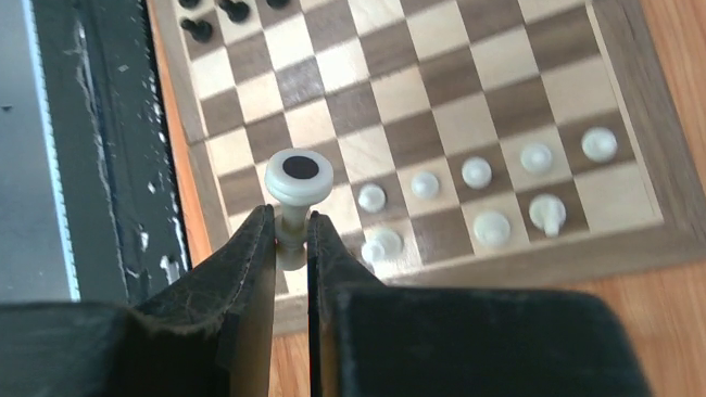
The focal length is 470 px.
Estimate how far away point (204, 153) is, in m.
0.335
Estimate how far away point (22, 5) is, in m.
0.435
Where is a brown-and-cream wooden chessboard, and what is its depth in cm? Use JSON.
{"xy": [464, 54], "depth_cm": 27.1}
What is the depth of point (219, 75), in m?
0.331
